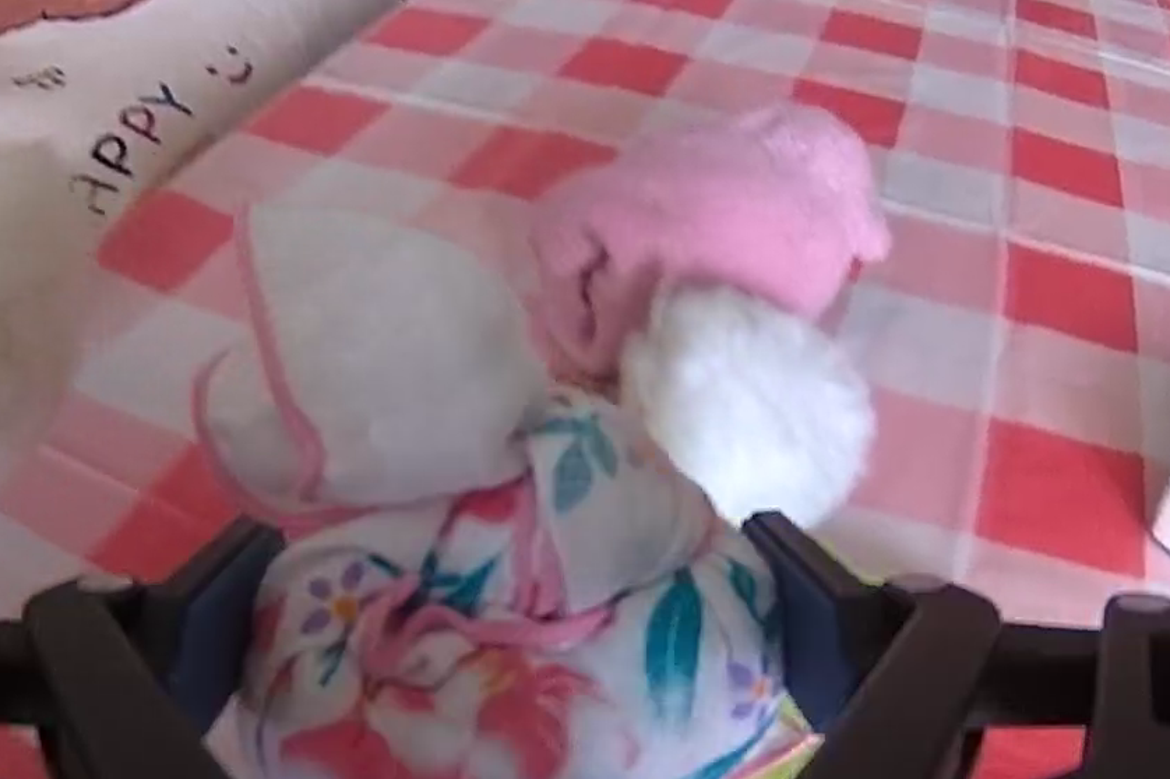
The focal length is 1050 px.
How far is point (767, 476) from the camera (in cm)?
23.9
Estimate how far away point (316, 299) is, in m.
0.127
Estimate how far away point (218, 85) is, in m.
0.701
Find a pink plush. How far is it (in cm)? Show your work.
Pixel: (768, 201)
Edge pixels: (537, 279), (875, 192)
Size in the image = √((875 - 537)² + (279 - 192)²) = 349 px
Actual size ≈ 10.3 cm
Distance from the camera = focal length · actual size / size in the image = 1050 · 10.3 / 349 = 31.0 cm
